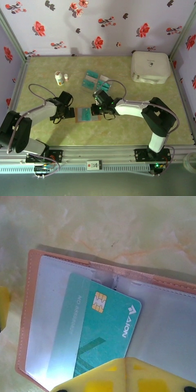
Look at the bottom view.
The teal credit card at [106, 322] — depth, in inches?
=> 4.6 inches.
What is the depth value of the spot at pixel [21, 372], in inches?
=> 6.9 inches.
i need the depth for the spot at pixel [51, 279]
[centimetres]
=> 14.4 centimetres.
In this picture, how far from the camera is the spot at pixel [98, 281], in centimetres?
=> 12.1 centimetres.
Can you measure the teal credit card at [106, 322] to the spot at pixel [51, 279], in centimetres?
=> 5.5 centimetres.
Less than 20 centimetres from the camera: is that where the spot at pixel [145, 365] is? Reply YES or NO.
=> YES.
